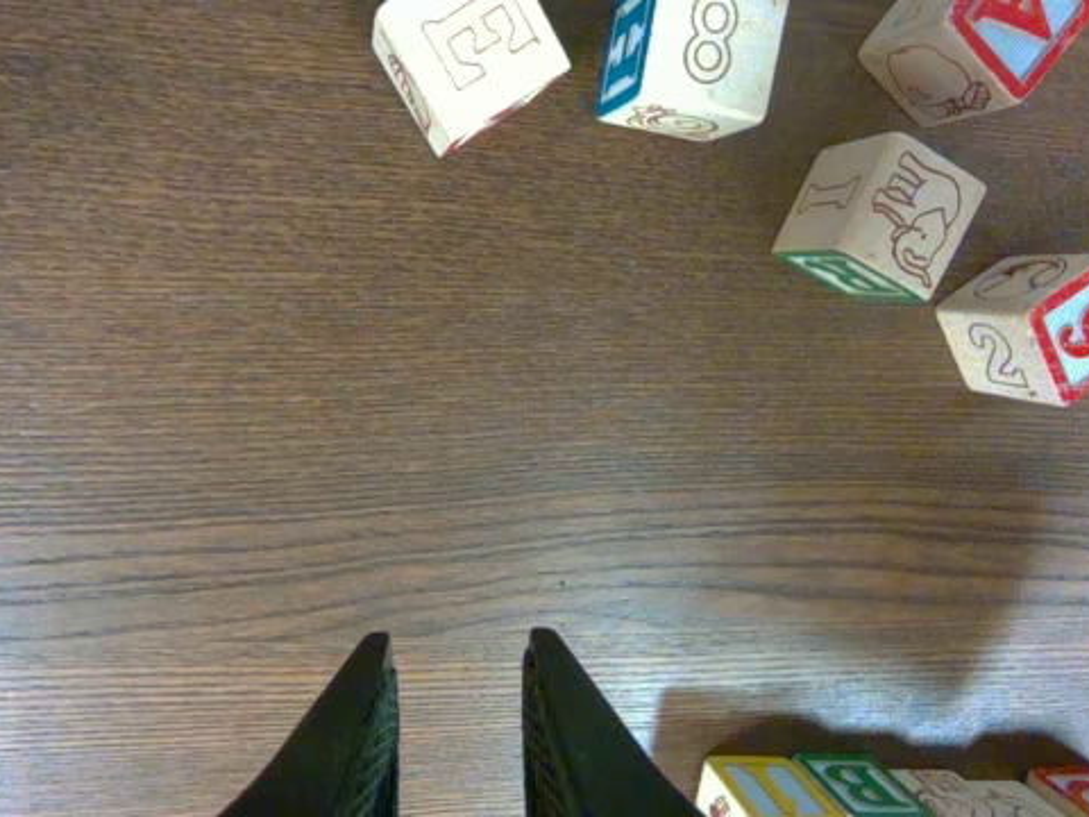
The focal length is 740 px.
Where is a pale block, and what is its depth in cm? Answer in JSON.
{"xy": [885, 205], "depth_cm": 17.4}
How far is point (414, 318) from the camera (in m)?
0.191
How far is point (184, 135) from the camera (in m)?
0.176
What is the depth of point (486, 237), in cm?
19.1
